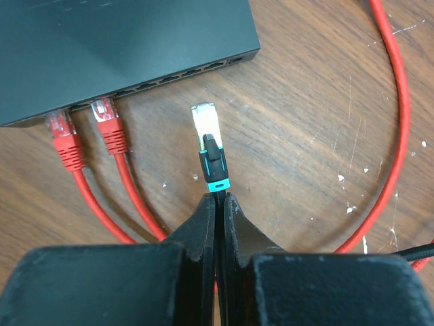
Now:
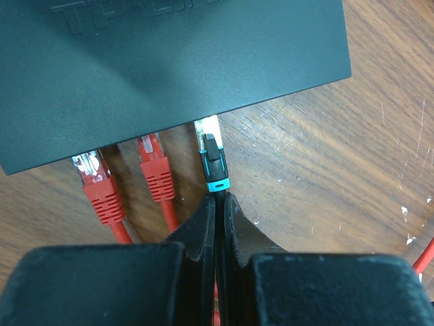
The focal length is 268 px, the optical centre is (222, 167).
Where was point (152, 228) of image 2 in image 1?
[106, 174]
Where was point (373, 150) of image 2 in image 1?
[304, 118]
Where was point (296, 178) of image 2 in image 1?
[229, 140]
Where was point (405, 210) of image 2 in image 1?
[342, 178]
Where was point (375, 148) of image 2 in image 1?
[305, 116]
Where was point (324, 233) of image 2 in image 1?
[260, 193]
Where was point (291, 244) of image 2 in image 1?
hidden
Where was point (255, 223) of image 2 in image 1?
[195, 178]
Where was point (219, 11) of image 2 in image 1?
out of view
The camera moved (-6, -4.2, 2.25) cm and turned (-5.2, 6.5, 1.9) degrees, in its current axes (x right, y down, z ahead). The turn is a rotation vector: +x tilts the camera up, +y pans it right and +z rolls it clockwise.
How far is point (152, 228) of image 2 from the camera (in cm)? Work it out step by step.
In image 1: (106, 174)
Lens distortion: small
Corrected for the turn = (106, 174) rotated by (5.2, -6.5, -1.9) degrees = (68, 154)
Parallax in x = 68 - 152 = -84 px
Pixels from centre = 68 - 222 = -154 px
Depth = (focal length · move right - pixels from centre · move ahead) / parallax = (268 · (-6) - (-154) · 2.25) / (-84) = (-1608 - (-346.5)) / (-84) = -1261.5 / (-84) = 15.0 cm
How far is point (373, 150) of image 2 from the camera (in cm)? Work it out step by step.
In image 1: (304, 118)
Lens distortion: small
Corrected for the turn = (304, 118) rotated by (5.2, -6.5, -1.9) degrees = (271, 92)
Parallax in x = 271 - 373 = -102 px
Pixels from centre = 271 - 222 = 49 px
Depth = (focal length · move right - pixels from centre · move ahead) / parallax = (268 · (-6) - 49 · 2.25) / (-102) = (-1608 - 110.25) / (-102) = -1718.25 / (-102) = 16.8 cm
